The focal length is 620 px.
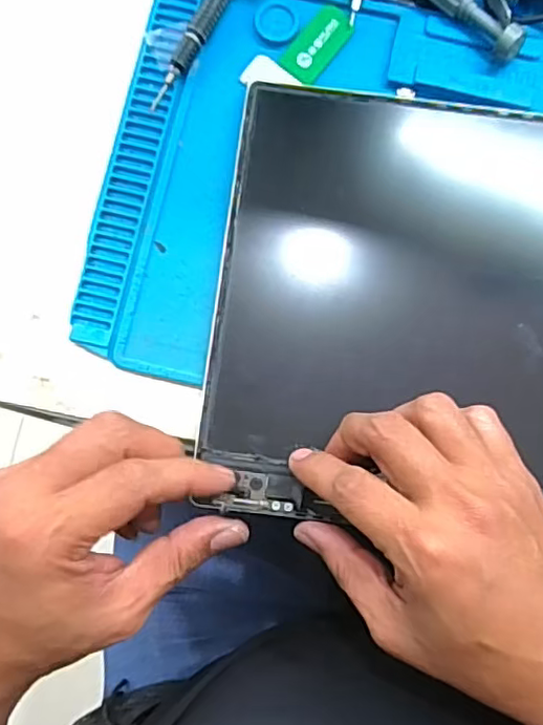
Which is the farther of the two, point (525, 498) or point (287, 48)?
point (287, 48)

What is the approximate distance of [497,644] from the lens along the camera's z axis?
223mm

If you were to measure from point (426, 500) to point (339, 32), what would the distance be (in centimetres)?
27.0

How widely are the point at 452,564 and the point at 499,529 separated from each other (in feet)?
0.081

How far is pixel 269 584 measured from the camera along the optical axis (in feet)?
1.609

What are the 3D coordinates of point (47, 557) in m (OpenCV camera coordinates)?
(-0.088, 0.079, 0.251)

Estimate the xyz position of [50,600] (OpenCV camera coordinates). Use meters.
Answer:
(-0.090, 0.099, 0.257)

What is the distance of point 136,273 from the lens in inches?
13.76

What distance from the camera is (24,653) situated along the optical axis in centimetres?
26.4

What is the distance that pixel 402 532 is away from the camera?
9.20 inches

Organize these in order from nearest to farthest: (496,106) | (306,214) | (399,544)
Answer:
(399,544) → (496,106) → (306,214)

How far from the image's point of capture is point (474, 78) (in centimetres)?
35.2

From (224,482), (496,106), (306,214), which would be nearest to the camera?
(224,482)

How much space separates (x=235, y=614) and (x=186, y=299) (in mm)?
270

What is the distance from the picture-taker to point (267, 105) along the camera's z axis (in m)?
0.865

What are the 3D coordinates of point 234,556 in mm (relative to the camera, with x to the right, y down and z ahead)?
(-30, 159, 496)

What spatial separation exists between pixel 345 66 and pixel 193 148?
0.314 feet

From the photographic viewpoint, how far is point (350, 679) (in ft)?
0.986

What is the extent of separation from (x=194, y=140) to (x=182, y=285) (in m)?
0.083

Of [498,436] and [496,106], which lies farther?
[496,106]

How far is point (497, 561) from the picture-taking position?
0.226m

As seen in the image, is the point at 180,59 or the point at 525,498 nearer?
the point at 525,498
